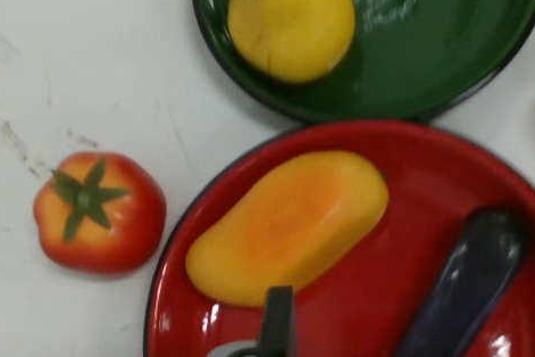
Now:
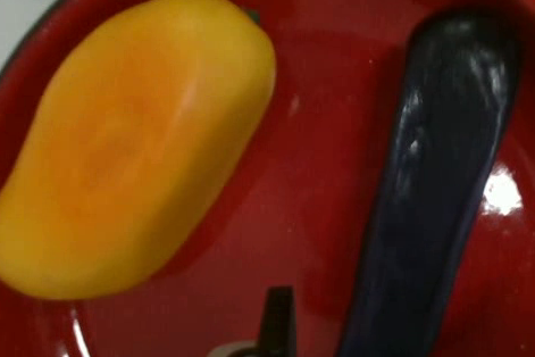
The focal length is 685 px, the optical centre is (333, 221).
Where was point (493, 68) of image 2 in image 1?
[512, 244]
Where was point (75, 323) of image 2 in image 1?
[212, 321]
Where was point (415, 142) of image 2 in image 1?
[456, 272]
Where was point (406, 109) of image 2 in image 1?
[455, 253]
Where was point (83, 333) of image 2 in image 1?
[215, 329]
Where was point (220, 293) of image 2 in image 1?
[307, 330]
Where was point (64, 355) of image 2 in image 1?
[199, 339]
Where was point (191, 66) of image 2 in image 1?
[343, 191]
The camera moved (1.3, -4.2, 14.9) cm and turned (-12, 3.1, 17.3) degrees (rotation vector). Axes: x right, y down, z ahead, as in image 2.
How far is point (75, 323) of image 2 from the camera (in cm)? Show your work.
In image 1: (212, 321)
Lens distortion: small
Without the rotation = (212, 321) rotated by (12, -3.1, -17.3) degrees = (190, 216)
Shift in x = 190 - 75 = 115 px
Pixels from centre = 190 - 333 = -143 px
Depth = (focal length * move right - pixels from centre * move ahead) / shift = (685 * 1.3 - (-143) * 14.9) / 115 = (890.5 - (-2130.7)) / 115 = 3021.2 / 115 = 26.3 cm
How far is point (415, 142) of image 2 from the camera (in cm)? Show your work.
In image 1: (456, 272)
Lens distortion: small
Without the rotation = (456, 272) rotated by (12, -3.1, -17.3) degrees = (408, 97)
Shift in y = 97 - 142 = -45 px
Pixels from centre = 97 - 221 = -124 px
Depth = (focal length * move down - pixels from centre * move ahead) / shift = (685 * (-4.2) - (-124) * 14.9) / (-45) = (-2877 - (-1847.6)) / (-45) = -1029.4 / (-45) = 22.9 cm
